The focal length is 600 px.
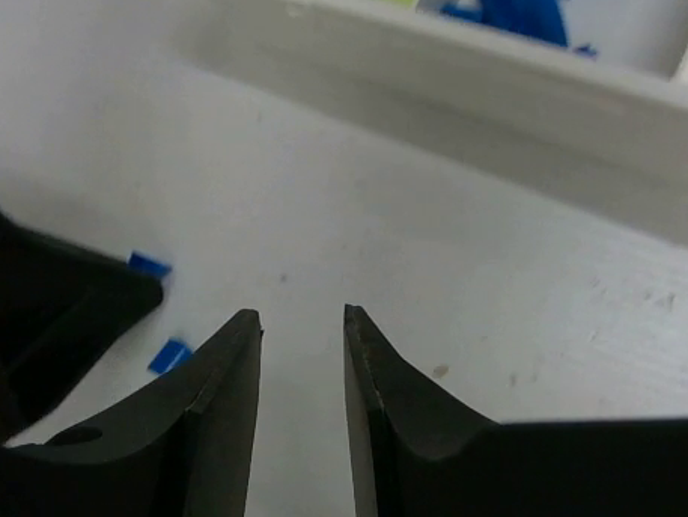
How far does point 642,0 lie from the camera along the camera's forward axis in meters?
0.220

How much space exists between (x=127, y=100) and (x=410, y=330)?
6.93 inches

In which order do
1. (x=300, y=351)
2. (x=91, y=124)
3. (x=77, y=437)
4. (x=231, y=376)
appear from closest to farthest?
(x=77, y=437), (x=231, y=376), (x=300, y=351), (x=91, y=124)

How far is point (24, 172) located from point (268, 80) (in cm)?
13.3

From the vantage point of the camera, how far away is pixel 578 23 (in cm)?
22.5

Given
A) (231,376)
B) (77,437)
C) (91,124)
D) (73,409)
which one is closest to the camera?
(77,437)

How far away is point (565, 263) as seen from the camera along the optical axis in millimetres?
211

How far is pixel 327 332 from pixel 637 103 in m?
0.129

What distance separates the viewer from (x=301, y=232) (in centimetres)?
24.0

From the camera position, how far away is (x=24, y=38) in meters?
0.312

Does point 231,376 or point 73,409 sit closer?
point 231,376

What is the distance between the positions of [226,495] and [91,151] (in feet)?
0.746

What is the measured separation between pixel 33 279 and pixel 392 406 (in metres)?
0.145

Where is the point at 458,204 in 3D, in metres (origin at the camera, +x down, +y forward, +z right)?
(-0.021, 0.226, 0.043)

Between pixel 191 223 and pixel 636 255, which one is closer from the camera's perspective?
pixel 636 255

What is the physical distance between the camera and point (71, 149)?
28.3 cm

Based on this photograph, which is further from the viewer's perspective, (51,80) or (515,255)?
(51,80)

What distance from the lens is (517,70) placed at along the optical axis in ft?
0.572

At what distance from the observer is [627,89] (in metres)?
0.157

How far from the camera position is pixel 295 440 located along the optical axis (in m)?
0.221

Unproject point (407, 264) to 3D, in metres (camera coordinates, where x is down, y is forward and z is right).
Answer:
(0.002, 0.226, 0.024)

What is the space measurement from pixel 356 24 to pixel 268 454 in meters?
0.155

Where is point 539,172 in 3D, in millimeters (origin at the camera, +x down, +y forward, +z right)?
(-32, 220, 72)
